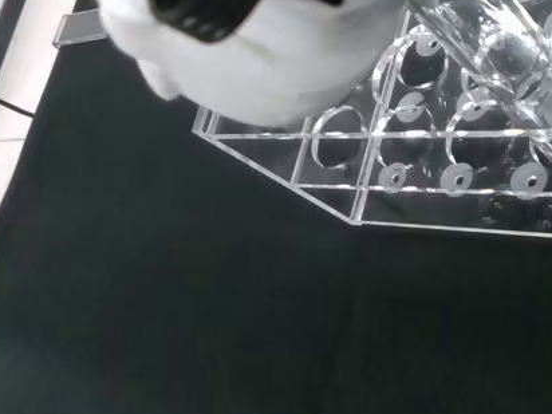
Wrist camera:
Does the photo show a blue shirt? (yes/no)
No

Check whether the camera can see a rack. (yes/no)
Yes

